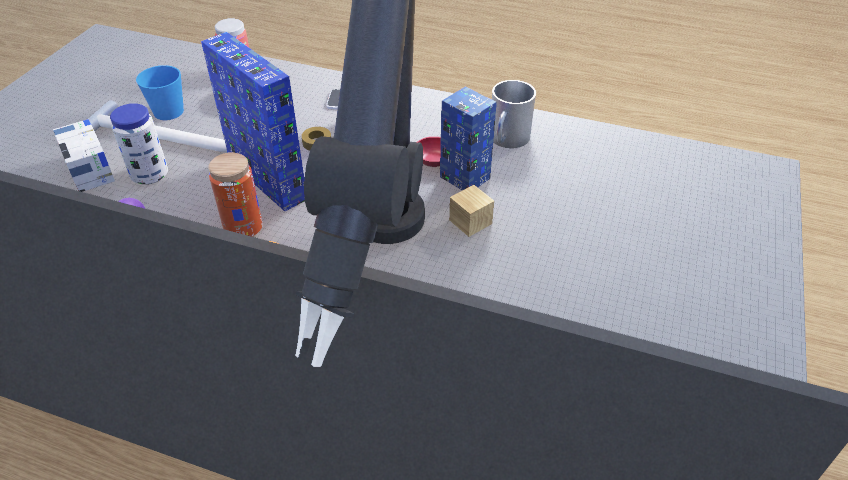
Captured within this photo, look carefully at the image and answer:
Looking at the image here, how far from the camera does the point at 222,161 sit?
1.19 metres

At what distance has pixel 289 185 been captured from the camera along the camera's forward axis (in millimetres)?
1290

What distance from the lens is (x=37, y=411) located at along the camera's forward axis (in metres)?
1.77

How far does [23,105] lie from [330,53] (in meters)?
1.60

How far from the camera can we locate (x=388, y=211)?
0.86 metres

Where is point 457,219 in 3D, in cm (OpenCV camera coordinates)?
(6.0, -3.6, 127.7)

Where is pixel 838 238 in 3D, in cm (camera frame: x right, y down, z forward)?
(128.1, -0.5, 221.6)

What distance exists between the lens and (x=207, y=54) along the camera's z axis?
124.3 centimetres

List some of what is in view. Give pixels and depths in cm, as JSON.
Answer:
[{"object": "box", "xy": [84, 155], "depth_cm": 132.2}, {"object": "cup", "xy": [164, 97], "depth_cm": 147.9}]

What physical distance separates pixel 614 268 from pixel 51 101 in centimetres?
124.9

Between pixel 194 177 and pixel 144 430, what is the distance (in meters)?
0.64

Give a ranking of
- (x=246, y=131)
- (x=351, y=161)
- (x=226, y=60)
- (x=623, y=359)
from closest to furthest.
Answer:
(x=351, y=161), (x=623, y=359), (x=226, y=60), (x=246, y=131)

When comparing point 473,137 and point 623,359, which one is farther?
point 473,137

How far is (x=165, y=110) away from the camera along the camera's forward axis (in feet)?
4.94

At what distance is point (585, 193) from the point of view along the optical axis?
4.452ft

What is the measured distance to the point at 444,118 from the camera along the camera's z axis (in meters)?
1.29

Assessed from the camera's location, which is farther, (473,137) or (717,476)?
(473,137)

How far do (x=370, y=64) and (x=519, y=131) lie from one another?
1.918ft
